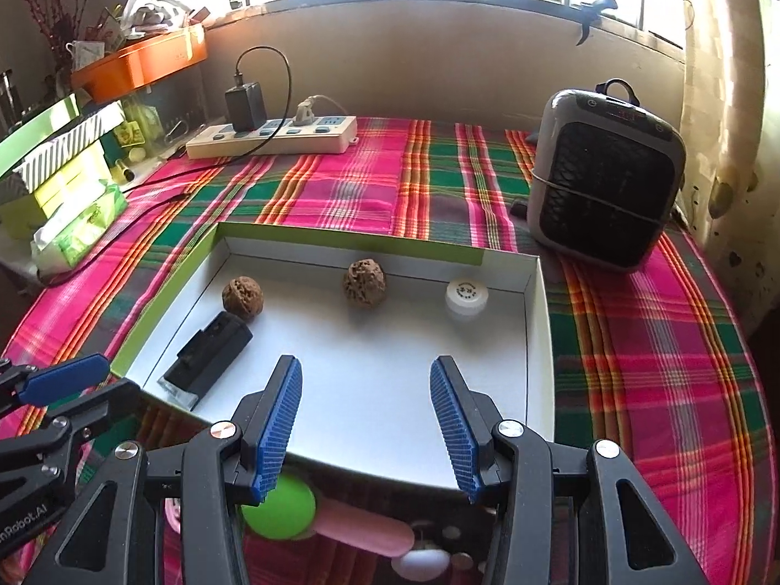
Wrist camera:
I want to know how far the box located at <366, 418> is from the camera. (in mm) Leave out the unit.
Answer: 174
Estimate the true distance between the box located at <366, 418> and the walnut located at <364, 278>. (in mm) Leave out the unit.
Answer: 84
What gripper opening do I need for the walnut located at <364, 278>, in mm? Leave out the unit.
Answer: 27
